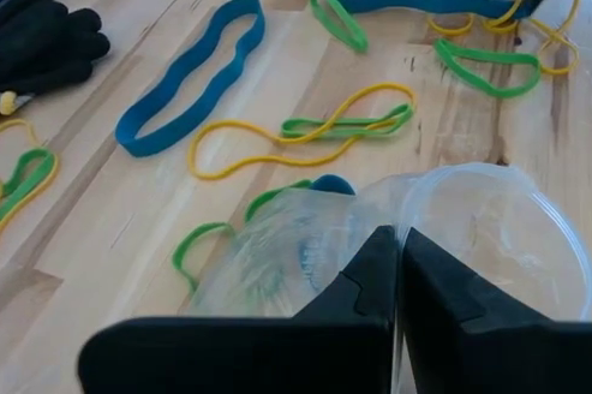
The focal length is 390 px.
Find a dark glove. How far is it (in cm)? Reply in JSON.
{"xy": [31, 58], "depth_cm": 28.6}
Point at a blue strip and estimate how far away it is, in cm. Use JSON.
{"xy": [154, 142], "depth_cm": 25.1}
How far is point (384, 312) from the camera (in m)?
0.06
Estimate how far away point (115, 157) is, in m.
0.26
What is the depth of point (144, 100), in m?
0.27
